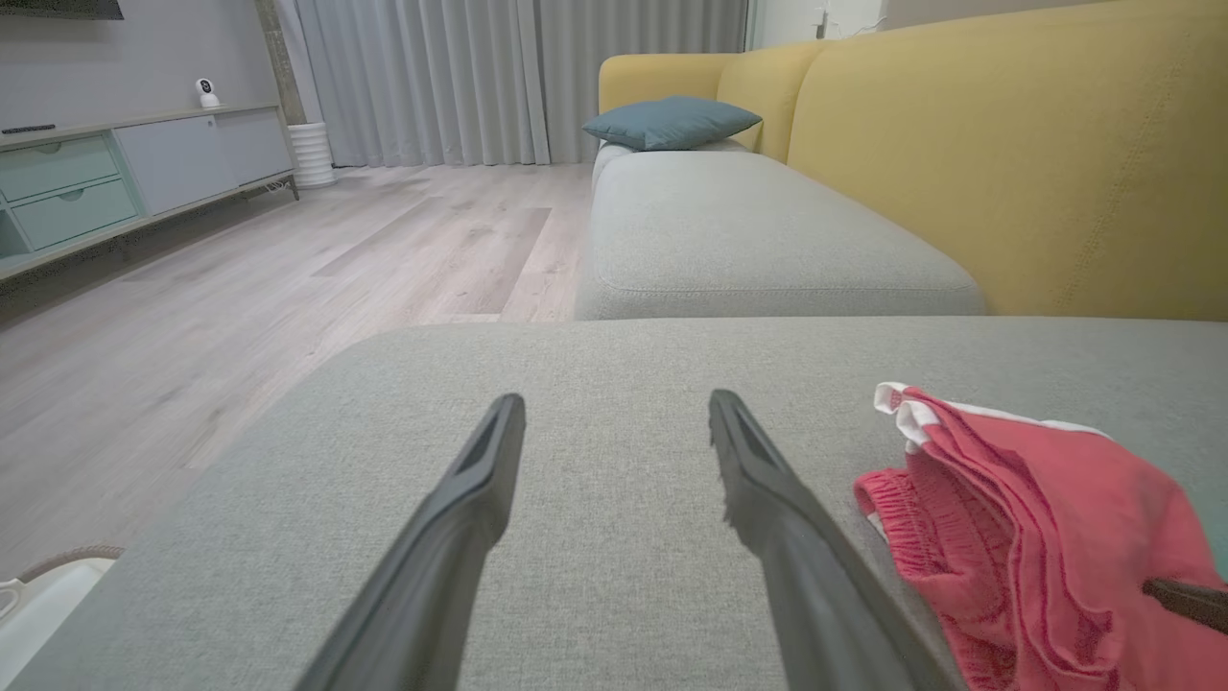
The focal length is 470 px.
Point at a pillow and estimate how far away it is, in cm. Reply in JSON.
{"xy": [675, 123], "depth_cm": 155.9}
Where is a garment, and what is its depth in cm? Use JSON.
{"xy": [1033, 519], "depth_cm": 15.5}
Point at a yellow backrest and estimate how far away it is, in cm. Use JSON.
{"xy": [1021, 131], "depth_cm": 60.9}
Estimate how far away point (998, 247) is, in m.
0.648
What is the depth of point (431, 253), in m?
1.775
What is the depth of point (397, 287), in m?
1.496
